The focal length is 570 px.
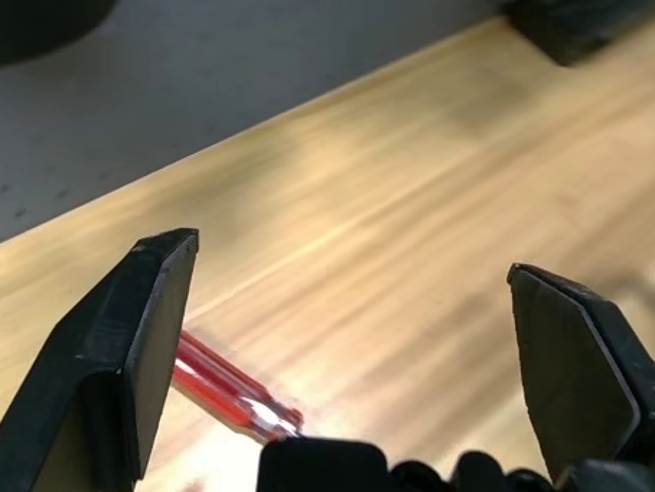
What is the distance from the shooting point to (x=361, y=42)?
387 millimetres

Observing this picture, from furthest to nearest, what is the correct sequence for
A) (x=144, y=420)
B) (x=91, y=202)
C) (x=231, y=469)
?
(x=91, y=202)
(x=231, y=469)
(x=144, y=420)

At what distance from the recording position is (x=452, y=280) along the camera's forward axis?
341 millimetres

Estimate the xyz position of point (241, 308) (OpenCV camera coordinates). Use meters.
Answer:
(-0.049, 0.035, 0.320)

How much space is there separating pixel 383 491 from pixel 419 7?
39.7 cm

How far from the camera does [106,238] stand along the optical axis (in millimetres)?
335

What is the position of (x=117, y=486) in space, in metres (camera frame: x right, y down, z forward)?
(-0.033, 0.038, 0.089)

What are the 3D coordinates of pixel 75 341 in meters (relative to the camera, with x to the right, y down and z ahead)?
(-0.037, 0.014, 0.082)

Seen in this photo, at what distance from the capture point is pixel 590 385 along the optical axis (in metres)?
0.090

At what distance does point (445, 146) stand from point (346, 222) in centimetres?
9.8

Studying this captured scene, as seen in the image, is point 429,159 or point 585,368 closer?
point 585,368

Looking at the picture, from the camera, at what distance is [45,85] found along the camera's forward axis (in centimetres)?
25.9

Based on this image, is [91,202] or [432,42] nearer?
[91,202]

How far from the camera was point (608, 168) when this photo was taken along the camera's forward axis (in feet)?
1.318

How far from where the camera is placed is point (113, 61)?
273mm

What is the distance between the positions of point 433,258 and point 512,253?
5.2 cm

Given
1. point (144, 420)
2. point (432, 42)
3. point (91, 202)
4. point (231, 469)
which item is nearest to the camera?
point (144, 420)

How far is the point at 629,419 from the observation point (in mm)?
78

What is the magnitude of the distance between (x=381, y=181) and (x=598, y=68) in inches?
8.79

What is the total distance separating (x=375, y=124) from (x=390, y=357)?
0.562ft

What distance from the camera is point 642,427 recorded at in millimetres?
77

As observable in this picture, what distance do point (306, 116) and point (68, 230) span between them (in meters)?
0.173

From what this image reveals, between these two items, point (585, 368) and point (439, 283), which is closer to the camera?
point (585, 368)
